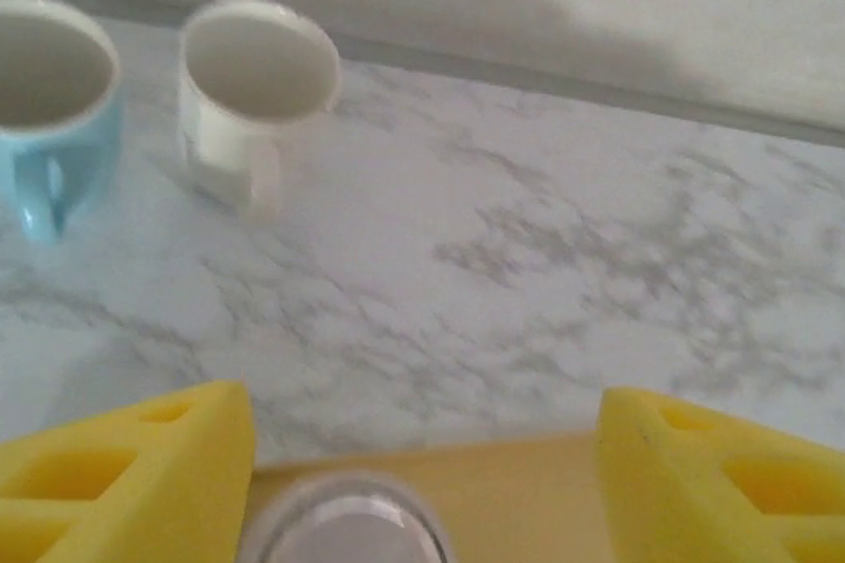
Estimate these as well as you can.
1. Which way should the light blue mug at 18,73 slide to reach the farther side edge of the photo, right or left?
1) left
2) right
2
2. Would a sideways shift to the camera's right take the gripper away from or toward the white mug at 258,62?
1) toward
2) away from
2
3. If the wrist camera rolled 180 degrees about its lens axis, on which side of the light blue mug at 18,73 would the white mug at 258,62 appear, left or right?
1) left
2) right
1
